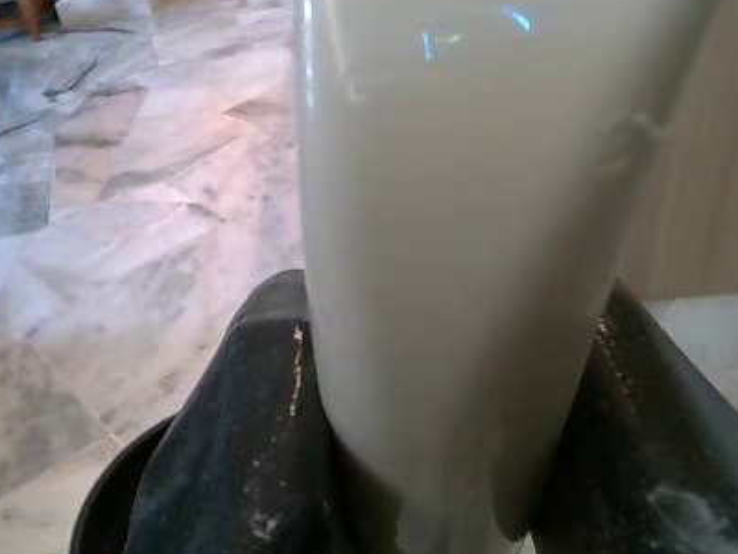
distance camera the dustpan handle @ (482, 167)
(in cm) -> 6.6 cm.
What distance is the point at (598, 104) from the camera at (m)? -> 0.063 m.
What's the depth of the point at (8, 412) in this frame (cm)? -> 118.0 cm.
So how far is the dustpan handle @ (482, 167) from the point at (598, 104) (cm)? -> 1.1 cm.
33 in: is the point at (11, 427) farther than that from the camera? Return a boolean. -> True
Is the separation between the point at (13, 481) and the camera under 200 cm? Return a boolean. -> True
